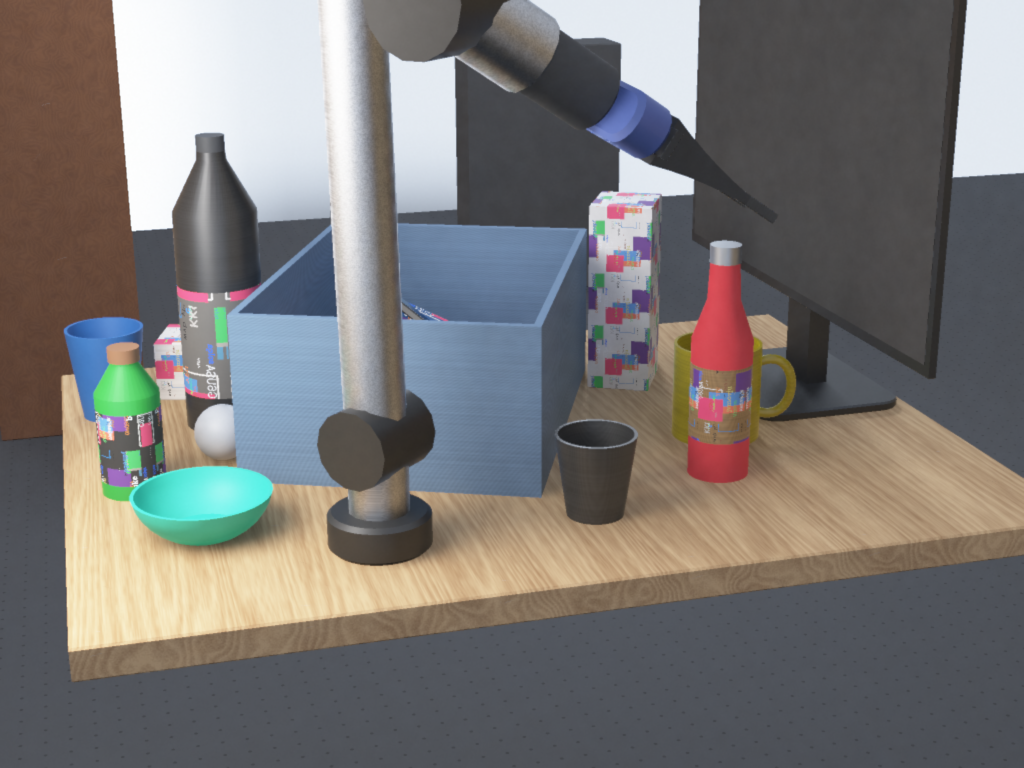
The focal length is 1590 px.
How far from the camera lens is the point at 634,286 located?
177.0 cm

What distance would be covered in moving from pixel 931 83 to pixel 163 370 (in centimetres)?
87.8

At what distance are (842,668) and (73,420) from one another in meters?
1.581

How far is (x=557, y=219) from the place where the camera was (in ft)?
16.875

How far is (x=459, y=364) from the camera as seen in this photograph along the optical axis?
58.29 inches

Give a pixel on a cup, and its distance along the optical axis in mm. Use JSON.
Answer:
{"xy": [595, 468], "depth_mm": 1423}

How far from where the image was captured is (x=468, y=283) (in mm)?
1866

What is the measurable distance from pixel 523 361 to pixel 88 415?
1.755 feet

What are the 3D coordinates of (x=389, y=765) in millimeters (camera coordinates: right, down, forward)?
(-194, 605, 2513)

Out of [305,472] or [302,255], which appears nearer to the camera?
[305,472]

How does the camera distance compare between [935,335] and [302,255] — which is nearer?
[935,335]

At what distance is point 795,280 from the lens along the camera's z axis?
5.823 ft

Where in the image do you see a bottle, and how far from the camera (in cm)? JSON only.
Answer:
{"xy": [212, 270], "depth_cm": 162.2}

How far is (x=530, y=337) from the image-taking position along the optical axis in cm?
146.2

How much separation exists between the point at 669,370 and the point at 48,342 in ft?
7.803

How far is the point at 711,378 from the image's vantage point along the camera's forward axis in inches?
59.55

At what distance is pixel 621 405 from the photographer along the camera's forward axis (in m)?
1.761

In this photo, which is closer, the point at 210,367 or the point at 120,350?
the point at 120,350

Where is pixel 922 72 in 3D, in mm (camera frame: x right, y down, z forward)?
(382, -290, 1474)
